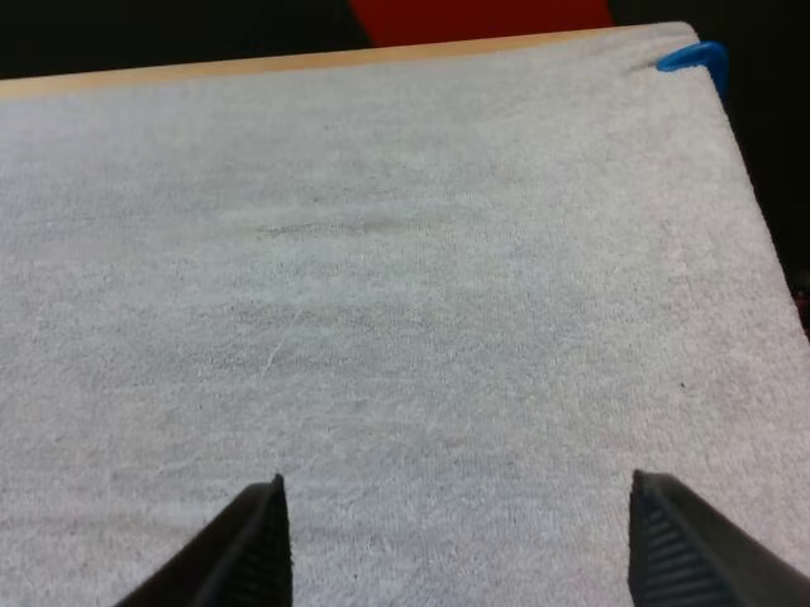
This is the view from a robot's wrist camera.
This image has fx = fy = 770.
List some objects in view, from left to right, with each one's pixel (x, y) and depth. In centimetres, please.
1. gray cloth: [457, 304]; 46.2 cm
2. blue plastic clamp: [713, 56]; 62.4 cm

